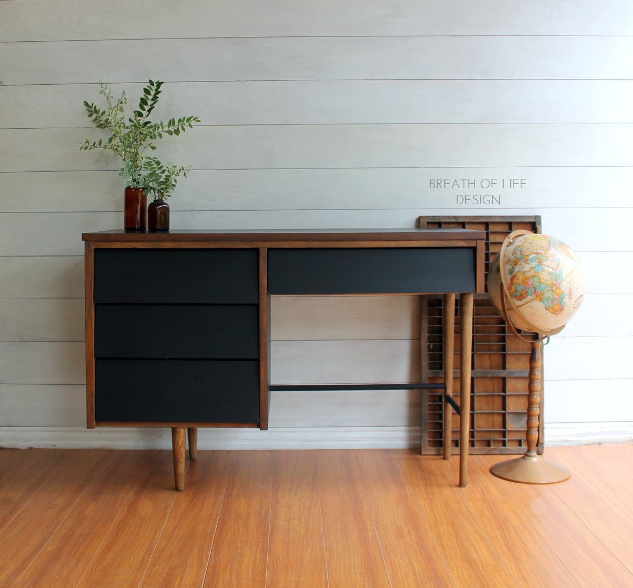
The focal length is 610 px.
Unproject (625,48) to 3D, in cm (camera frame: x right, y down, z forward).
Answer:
(128, -102, 255)

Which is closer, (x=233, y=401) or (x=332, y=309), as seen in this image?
(x=233, y=401)

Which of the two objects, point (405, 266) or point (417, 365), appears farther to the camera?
point (417, 365)

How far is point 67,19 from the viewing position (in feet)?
8.24

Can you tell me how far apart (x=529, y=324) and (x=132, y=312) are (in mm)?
1401

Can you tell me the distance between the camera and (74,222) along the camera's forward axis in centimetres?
259

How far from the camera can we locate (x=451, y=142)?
2568 millimetres

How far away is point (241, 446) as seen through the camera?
2.64 meters

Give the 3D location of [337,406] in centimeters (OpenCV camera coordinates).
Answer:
(9, 48, 265)

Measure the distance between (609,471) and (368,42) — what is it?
195 centimetres

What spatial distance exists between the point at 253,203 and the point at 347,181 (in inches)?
15.8

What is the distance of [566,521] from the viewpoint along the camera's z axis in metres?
1.97

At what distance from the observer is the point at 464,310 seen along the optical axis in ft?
7.22

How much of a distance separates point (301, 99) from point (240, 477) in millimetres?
1533

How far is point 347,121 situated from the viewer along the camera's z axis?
2.55m

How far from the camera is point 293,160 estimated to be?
2.56 metres

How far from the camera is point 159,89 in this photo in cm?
251

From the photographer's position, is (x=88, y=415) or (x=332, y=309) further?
(x=332, y=309)

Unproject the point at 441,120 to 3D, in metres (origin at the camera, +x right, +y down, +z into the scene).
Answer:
(0.52, -0.72, 2.56)

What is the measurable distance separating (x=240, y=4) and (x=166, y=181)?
0.80 m

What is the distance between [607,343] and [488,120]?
109 cm
